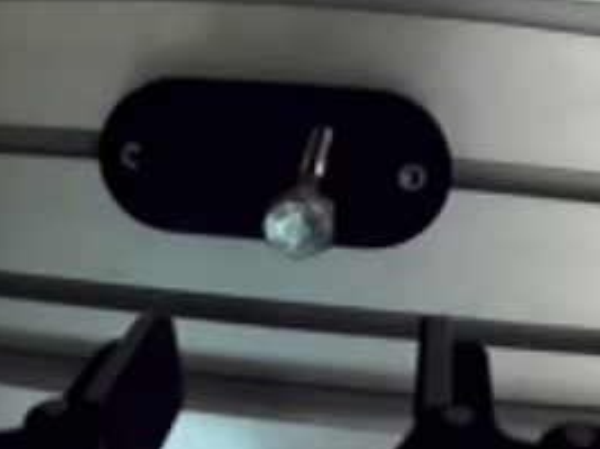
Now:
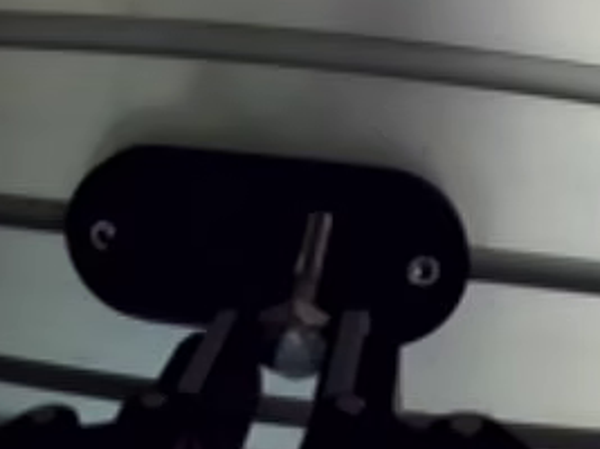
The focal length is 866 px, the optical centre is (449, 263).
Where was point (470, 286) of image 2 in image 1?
[453, 194]
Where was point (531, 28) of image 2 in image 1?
out of view
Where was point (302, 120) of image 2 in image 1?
[306, 51]
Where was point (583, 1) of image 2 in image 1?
out of view
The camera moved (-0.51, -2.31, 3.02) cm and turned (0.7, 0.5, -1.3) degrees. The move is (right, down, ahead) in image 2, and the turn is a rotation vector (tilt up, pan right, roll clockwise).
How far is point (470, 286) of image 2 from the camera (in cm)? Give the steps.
Match in image 1: (453, 194)
Lens distortion: small
With the camera's turn undone = (453, 194) rotated by (-0.7, -0.5, 1.3) degrees = (447, 205)
Disparity in y = 205 − 286 = -81 px
Pixels from centre = 205 − 263 = -58 px
Depth = (focal length × move down − pixels from centre × move ahead) ÷ disparity = (866 × (-2.31) − (-58) × 3.02) ÷ (-81) = (-2000.46 − (-175.16)) ÷ (-81) = -1825.3 ÷ (-81) = 22.5 cm
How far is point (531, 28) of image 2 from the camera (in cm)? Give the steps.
Match in image 1: out of view, so can't triangulate
Estimated depth ≈ 20.1 cm
